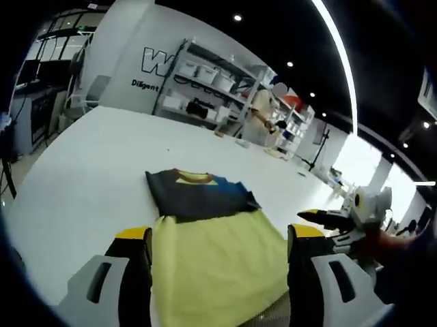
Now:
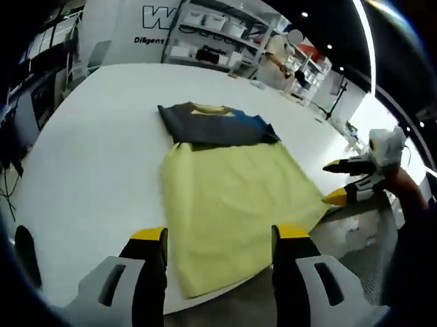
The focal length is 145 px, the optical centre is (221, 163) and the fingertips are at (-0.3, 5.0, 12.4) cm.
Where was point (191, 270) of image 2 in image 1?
[175, 323]
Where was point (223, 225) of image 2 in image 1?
[204, 291]
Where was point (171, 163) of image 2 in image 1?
[157, 238]
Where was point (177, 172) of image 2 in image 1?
[162, 245]
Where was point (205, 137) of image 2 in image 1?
[188, 210]
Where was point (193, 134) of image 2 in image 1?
[177, 207]
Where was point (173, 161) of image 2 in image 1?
[158, 235]
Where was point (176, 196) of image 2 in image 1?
[160, 266]
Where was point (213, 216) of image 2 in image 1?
[194, 283]
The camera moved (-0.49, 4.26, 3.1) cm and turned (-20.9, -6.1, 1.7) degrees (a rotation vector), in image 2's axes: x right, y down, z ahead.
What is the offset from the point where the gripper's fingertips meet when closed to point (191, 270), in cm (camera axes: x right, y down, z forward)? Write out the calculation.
Same point in image 1: (175, 323)
Lens distortion: too large to triangulate
Depth ≈ 13.0 cm
Right of the camera ≈ -3.4 cm
Down from the camera ≈ 12.3 cm
From the fingertips = (right, down, depth) − fingertips = (-3.4, 12.3, 13.0) − (-0.3, 5.0, 12.4) = (-3.1, 7.3, 0.6) cm
Would closing now pinch that exact spot? no
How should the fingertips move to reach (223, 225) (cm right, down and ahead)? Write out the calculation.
Same point in image 1: (204, 291)
Lens distortion: too large to triangulate
Depth ≈ 18.5 cm
Right of the camera ≈ 0.3 cm
Down from the camera ≈ 8.6 cm
From the fingertips = (right, down, depth) − fingertips = (0.3, 8.6, 18.5) − (-0.3, 5.0, 12.4) = (0.6, 3.6, 6.1) cm
Would closing now pinch that exact spot? no
